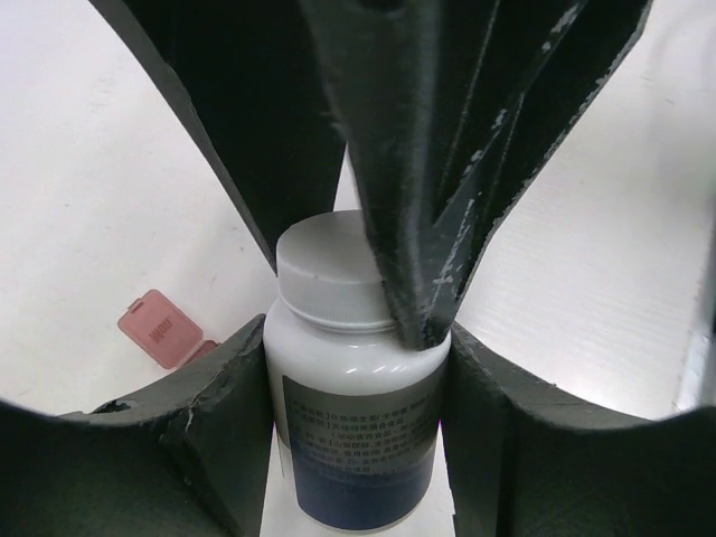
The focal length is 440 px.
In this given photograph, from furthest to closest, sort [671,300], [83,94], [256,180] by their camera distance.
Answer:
[83,94]
[671,300]
[256,180]

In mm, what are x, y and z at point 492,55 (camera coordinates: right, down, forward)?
(22, -35, 70)

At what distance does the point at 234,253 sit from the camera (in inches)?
11.20

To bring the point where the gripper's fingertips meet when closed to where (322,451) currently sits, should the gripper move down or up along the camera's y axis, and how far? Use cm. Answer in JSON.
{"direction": "down", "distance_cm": 2.7}

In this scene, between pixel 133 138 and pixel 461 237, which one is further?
pixel 133 138

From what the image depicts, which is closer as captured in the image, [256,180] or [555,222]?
[256,180]

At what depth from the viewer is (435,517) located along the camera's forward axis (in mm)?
214

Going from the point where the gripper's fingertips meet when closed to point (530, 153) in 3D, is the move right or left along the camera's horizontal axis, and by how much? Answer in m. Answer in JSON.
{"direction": "right", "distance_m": 0.035}

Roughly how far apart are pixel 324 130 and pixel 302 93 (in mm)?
12

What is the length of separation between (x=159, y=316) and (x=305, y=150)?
16.6cm

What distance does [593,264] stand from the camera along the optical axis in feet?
0.841

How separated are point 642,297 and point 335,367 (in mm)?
222

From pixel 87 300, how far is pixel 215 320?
0.297ft

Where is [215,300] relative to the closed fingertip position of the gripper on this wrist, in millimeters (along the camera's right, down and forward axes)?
(-89, -1, 123)

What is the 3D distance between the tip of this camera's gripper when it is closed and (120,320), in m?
0.152

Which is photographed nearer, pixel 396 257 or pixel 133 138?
pixel 396 257

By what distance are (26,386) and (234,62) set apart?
27.3cm

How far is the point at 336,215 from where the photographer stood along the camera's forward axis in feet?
0.385

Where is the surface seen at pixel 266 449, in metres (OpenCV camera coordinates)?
(-0.026, 0.049, 0.123)

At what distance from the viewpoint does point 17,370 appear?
26.8cm

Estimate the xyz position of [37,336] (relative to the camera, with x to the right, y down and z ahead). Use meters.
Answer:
(-0.204, 0.040, 0.276)

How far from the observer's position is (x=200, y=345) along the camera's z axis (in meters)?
0.241

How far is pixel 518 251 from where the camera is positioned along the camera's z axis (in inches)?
10.41

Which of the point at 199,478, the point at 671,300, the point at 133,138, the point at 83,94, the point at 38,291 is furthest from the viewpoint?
the point at 83,94

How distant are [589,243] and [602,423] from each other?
22.8 centimetres

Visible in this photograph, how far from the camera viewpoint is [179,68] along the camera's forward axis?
0.082m

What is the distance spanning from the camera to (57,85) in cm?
36.6
